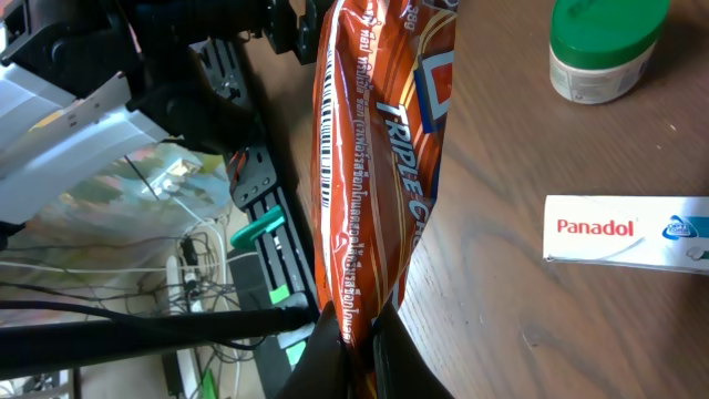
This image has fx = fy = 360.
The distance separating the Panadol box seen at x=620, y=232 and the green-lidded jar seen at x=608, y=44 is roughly thirteen centimetres.
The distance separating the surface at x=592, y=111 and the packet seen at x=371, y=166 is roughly thirty centimetres.
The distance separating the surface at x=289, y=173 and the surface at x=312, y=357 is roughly forty centimetres.
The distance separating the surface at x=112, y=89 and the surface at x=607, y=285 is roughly forty-five centimetres.
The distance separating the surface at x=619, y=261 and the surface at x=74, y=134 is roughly forty-eight centimetres.
